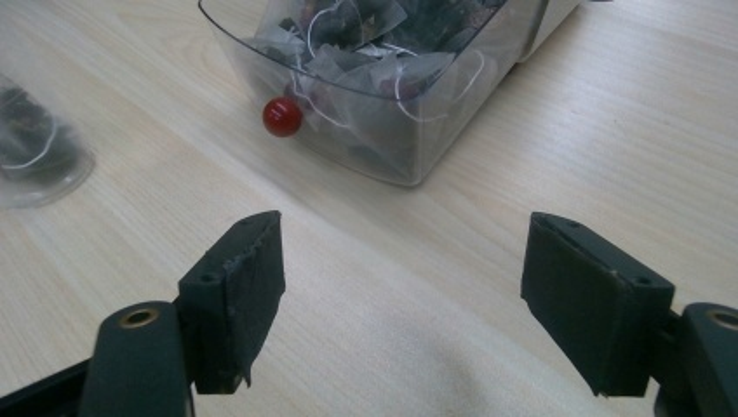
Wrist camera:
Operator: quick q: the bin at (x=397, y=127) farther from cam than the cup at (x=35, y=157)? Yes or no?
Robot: no
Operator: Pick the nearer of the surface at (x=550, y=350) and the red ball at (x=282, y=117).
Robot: the surface at (x=550, y=350)
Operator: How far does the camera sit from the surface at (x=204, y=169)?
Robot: approximately 19.1 cm
